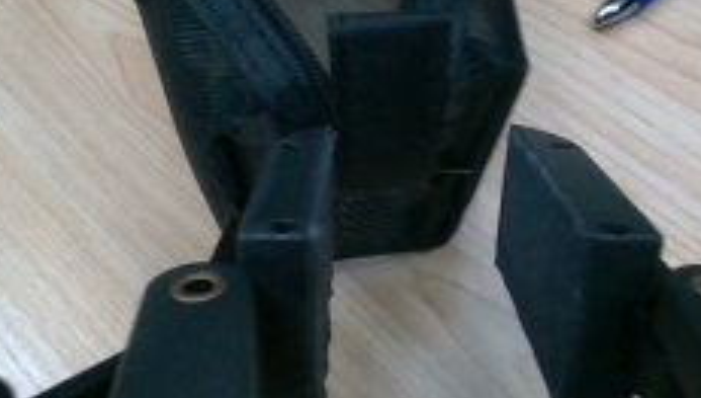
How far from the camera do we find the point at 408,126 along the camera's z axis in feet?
0.323

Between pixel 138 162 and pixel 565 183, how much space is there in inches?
5.28

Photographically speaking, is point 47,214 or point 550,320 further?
point 47,214

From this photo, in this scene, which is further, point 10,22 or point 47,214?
point 10,22

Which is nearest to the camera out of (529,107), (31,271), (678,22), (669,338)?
(669,338)

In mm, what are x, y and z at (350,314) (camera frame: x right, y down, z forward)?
(0, 27, 161)

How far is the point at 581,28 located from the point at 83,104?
163 mm

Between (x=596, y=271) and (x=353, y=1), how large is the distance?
0.166 m

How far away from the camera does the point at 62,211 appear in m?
0.177

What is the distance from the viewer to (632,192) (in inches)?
7.15

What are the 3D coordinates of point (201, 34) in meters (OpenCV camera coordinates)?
(-0.024, -0.026, 0.103)

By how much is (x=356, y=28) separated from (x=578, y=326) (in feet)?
0.154

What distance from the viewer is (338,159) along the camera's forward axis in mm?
102

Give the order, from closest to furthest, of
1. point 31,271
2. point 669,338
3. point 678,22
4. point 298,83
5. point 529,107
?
point 669,338
point 298,83
point 31,271
point 529,107
point 678,22

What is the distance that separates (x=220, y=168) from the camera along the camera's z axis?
0.364 feet

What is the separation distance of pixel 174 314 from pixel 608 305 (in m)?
0.049

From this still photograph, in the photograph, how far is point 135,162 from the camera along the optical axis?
0.611 feet

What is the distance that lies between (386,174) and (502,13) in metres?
0.033

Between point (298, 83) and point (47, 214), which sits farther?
point (47, 214)

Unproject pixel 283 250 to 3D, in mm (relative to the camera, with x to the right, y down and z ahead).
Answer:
(-7, 6, 74)

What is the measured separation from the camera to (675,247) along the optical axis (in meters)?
0.172

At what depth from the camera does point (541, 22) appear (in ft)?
0.721

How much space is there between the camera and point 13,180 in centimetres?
18.2
